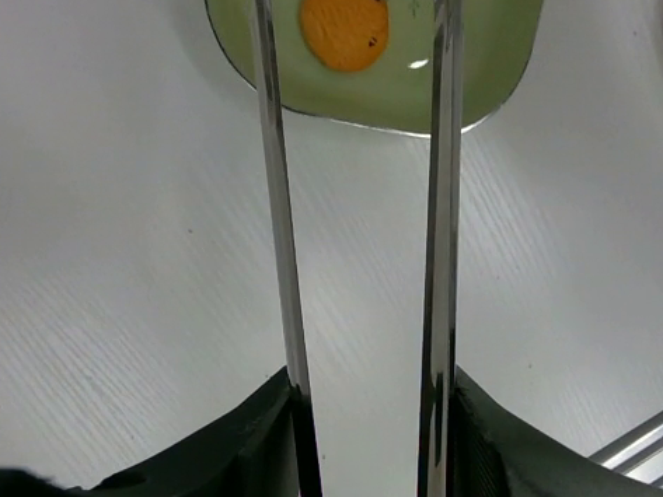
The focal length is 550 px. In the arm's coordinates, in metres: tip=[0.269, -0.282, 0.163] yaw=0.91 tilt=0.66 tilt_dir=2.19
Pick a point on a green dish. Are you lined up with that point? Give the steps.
Green dish: pixel (390, 95)
Where the gripper would land if it went straight down: (312, 277)
Offset right in the picture ≈ 0.039 m
Offset up in the picture ≈ 0.090 m
Picture right, in the arm's axes = (cos(yaw), sin(yaw)) = (cos(0.91), sin(0.91)) = (0.614, 0.790)
Picture up, in the arm's axes = (-sin(yaw), cos(yaw)) = (-0.790, 0.614)
Move = offset right × picture right + offset up × picture up = 0.039 × (0.614, 0.790) + 0.090 × (-0.790, 0.614) = (-0.047, 0.086) m
Goal = tip + move = (0.269, -0.282) + (-0.047, 0.086) = (0.222, -0.196) m
Distance to move = √((-0.047)² + 0.086²) = 0.098 m
Lined up (within 0.02 m)? 0.098 ≥ 0.02, so no
